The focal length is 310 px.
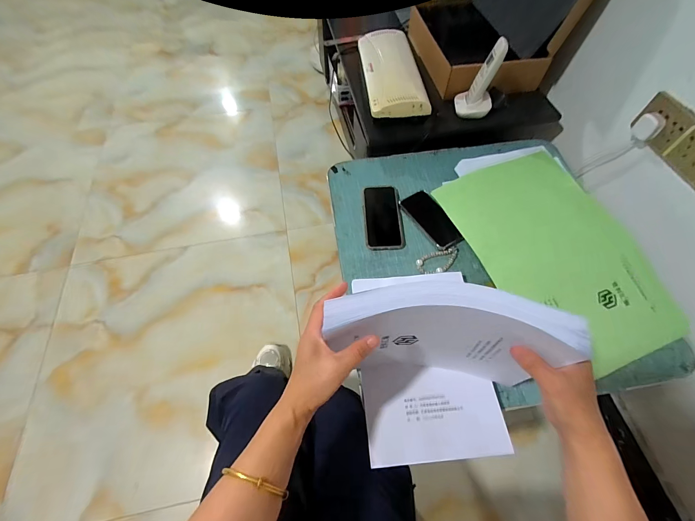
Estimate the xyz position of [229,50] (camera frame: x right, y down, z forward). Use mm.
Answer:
(-754, -1340, 1984)

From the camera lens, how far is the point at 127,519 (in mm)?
774

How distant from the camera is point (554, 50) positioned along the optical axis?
0.746 meters

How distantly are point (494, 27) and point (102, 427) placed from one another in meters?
1.528

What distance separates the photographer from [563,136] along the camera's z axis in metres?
0.857

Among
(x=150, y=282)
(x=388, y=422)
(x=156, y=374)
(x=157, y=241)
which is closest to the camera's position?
(x=388, y=422)

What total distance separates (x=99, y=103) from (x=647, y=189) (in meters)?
2.244

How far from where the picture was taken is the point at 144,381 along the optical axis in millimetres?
918

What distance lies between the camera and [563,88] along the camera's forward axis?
0.835 metres

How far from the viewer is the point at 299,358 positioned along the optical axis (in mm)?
352

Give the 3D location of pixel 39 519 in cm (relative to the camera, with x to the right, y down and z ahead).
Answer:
(-77.8, 65.7, 78.6)

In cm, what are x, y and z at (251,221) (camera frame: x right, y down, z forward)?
(-39.2, -15.8, 127.3)

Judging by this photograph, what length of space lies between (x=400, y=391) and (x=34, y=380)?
1.177 m

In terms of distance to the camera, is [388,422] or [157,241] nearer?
[388,422]

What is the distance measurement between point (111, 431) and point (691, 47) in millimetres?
1568

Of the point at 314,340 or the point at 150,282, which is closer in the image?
the point at 314,340

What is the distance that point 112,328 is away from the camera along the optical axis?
1.015 meters

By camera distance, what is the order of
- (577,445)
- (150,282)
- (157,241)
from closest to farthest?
(577,445)
(150,282)
(157,241)

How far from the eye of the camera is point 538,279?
1.991ft

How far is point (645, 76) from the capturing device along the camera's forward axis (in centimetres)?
64.1

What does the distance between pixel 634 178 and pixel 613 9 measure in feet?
1.226

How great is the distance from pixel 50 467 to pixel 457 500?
1080mm

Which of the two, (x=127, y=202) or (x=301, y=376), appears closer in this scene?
(x=301, y=376)
